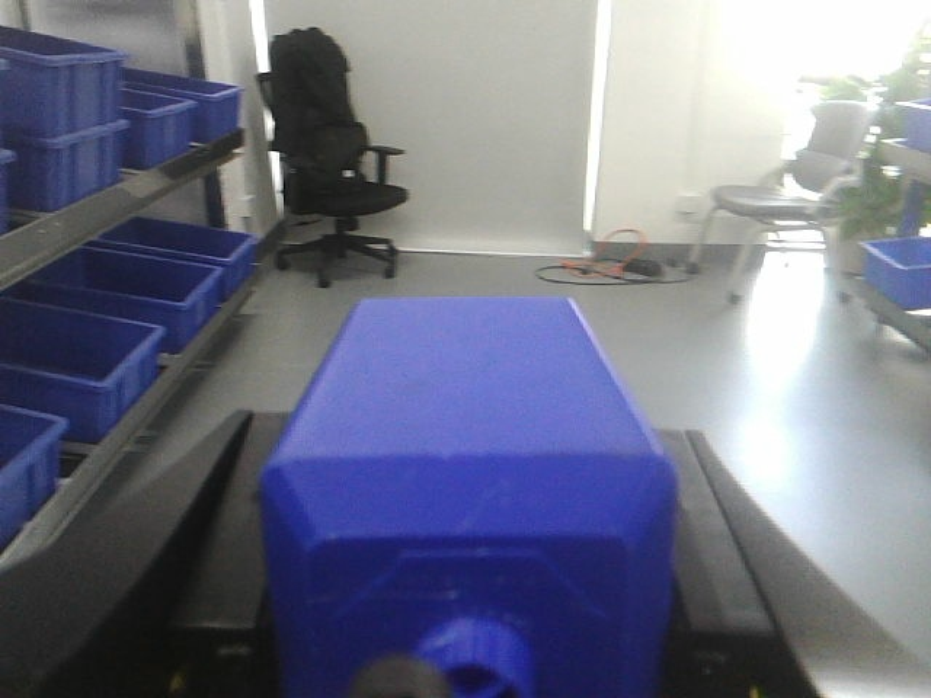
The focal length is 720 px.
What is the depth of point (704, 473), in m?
0.096
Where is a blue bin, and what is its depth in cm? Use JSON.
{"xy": [470, 483], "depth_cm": 7.2}
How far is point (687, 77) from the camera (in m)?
3.360
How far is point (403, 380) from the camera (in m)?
0.091
